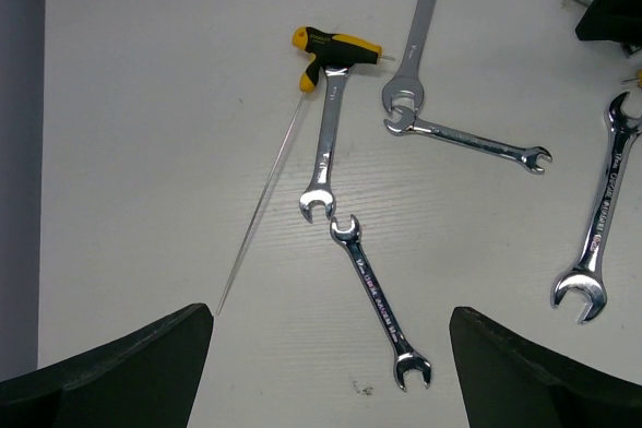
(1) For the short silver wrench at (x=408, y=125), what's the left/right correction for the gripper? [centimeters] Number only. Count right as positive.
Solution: +6
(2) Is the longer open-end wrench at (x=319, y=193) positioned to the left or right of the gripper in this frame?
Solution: left
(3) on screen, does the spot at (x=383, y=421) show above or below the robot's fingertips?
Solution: below
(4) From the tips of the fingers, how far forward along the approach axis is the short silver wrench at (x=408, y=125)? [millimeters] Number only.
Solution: 229
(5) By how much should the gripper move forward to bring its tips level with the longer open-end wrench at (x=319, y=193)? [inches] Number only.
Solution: 7
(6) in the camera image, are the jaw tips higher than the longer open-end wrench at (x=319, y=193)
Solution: no
